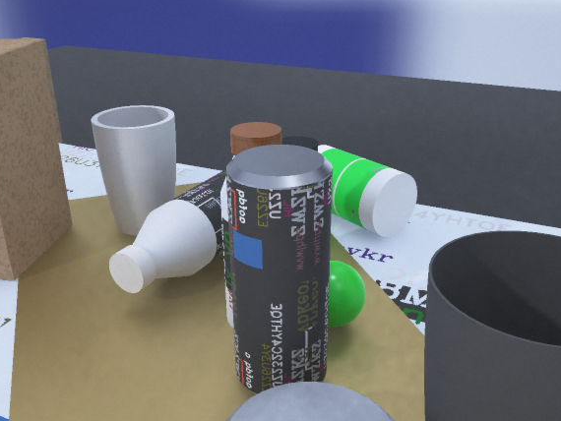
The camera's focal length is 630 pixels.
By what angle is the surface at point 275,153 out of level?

0 deg.

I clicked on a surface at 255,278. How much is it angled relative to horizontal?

90 deg.

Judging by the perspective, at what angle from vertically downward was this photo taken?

65 deg.

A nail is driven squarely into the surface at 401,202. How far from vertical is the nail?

90 deg.

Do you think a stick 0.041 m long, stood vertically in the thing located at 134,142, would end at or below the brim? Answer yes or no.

Yes.

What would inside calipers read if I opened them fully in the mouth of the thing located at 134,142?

0.057 m.

